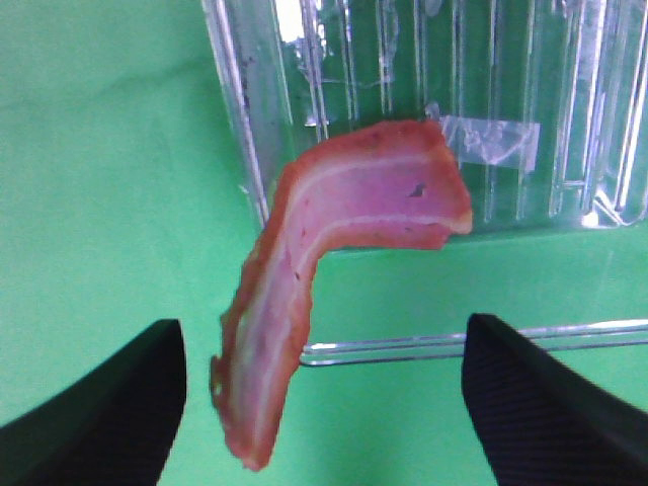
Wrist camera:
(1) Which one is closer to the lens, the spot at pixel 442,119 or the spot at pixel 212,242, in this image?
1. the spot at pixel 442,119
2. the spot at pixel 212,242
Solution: 1
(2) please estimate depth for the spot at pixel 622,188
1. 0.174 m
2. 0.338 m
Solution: 1
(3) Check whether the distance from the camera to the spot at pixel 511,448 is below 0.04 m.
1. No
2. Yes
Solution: 1
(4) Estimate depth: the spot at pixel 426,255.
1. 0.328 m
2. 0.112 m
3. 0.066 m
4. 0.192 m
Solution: 4
